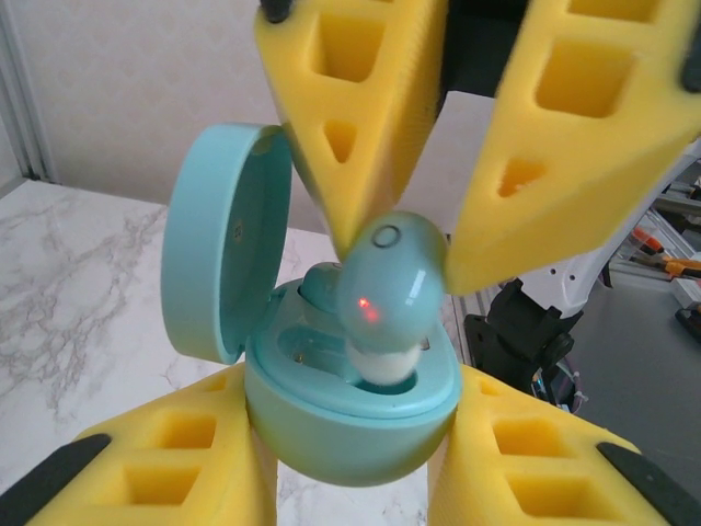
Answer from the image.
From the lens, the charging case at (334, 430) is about 6.0 cm away.
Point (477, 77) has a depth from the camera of 11.8 cm.
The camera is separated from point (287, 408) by 6.2 cm.
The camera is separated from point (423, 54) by 6.8 cm.
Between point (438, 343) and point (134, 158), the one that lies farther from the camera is point (134, 158).
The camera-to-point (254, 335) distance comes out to 7.5 cm.
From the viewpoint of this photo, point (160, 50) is 62.7 cm away.
